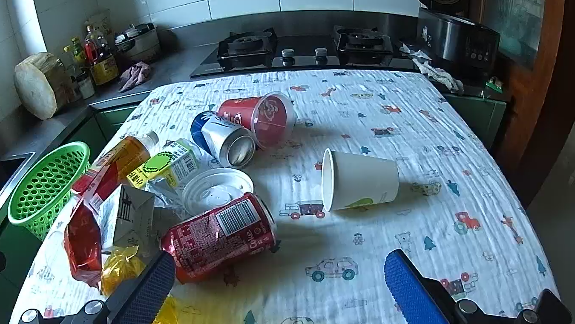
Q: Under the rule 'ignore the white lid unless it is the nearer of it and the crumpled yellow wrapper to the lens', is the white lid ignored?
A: yes
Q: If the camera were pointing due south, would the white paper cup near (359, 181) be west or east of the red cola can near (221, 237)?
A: west
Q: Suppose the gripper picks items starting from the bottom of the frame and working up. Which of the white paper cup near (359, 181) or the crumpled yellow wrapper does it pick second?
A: the white paper cup
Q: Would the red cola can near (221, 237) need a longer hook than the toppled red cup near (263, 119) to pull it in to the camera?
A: no
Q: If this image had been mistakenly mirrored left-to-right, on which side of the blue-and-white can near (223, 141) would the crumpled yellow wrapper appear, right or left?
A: right
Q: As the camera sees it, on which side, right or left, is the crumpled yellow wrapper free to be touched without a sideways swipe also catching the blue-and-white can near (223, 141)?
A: left
